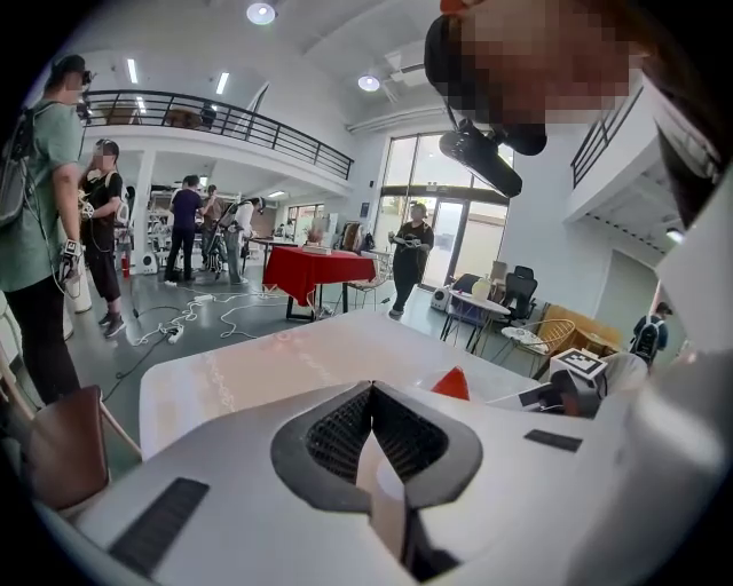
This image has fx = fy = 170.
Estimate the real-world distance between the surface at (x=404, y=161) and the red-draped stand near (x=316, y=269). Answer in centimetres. ~491.3 centimetres
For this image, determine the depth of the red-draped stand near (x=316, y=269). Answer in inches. ~46.8 inches
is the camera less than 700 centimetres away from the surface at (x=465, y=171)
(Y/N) Y
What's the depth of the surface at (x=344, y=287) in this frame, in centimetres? ~168.6 centimetres
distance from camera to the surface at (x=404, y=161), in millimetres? ~4176 millimetres
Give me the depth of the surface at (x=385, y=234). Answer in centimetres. ~487.1 centimetres
